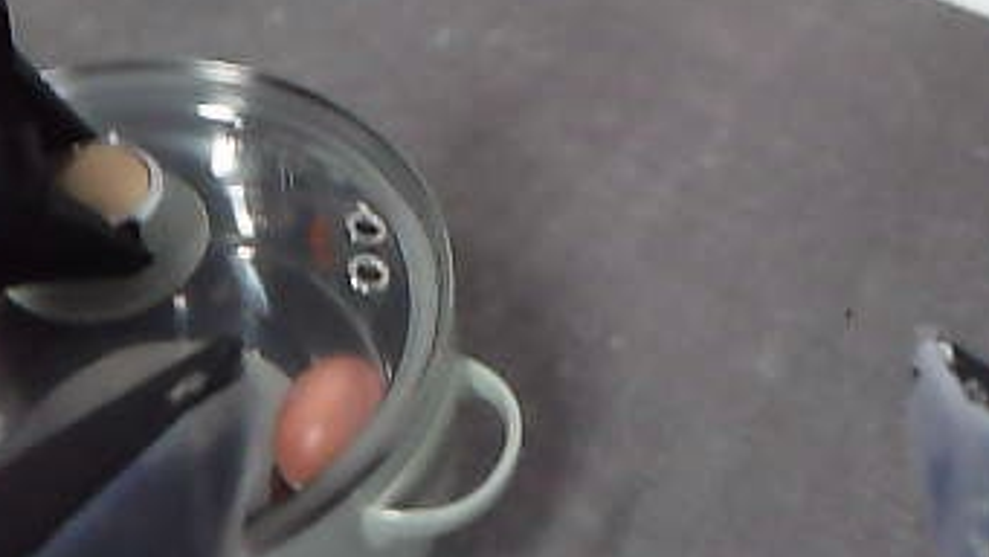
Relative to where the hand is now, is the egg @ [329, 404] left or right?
left

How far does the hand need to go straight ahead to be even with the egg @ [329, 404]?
327mm

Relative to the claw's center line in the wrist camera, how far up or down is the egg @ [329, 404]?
down 221mm

